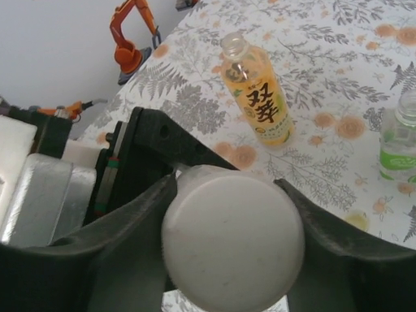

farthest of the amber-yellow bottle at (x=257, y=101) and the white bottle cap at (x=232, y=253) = the amber-yellow bottle
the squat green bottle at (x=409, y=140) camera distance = 31.0 centimeters
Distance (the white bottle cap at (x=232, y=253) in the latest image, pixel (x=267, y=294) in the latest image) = 1.5 centimeters
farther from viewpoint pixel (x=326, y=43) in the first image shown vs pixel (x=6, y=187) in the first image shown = pixel (x=326, y=43) in the first image shown
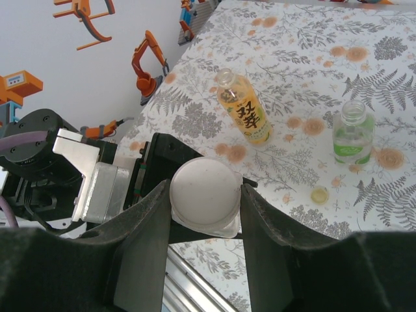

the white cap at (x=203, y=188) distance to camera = 13.8 centimeters
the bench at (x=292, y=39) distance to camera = 65.1 centimeters
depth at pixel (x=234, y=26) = 76.9 centimeters
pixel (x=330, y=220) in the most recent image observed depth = 44.9 centimeters
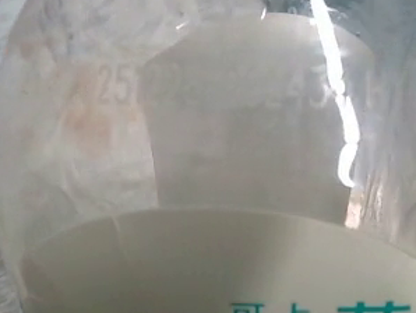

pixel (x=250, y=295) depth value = 5.5 centimeters
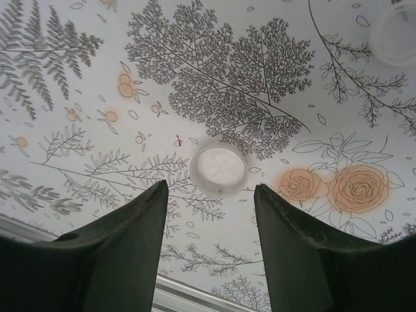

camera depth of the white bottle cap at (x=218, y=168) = 20.1 centimeters
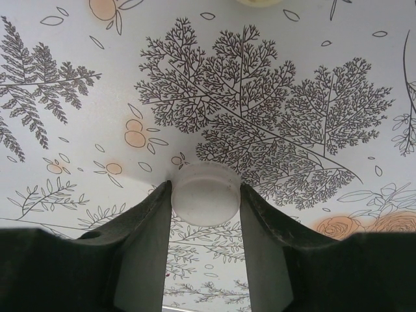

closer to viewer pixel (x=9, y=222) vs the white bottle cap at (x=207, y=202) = the white bottle cap at (x=207, y=202)
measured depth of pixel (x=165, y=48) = 10.8 centimeters
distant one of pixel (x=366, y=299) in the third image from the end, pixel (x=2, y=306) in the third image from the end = pixel (x=2, y=306) in the third image from the end
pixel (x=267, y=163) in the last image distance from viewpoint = 14.1 centimeters
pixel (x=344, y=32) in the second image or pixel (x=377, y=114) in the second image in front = pixel (x=377, y=114) in the second image
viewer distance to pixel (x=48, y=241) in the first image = 11.6 centimeters
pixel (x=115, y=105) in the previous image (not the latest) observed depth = 19.8 centimeters
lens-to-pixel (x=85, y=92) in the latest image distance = 11.8 centimeters
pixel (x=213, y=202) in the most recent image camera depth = 13.8 centimeters
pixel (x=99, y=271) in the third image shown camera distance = 5.8 centimeters
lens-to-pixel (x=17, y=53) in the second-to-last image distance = 19.7 centimeters
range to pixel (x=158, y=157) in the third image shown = 5.5 centimeters
